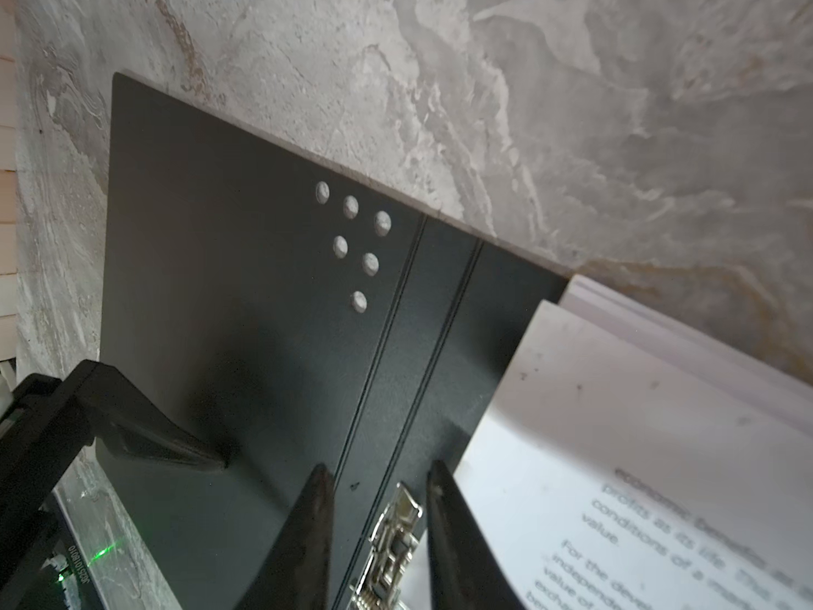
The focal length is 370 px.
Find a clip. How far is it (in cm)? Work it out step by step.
Position in the image: (394, 526)
Endpoints: (372, 545), (412, 557)
Apparent span = √((412 − 372)² + (557 − 545)²) = 42 px
True span ≈ 1.6 cm
Distance = focal length × true span ÷ apparent span = 370 × 1.6 ÷ 42 = 14.1 cm
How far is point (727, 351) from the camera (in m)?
0.08
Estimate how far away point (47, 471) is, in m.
0.17
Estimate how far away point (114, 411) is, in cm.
18.1
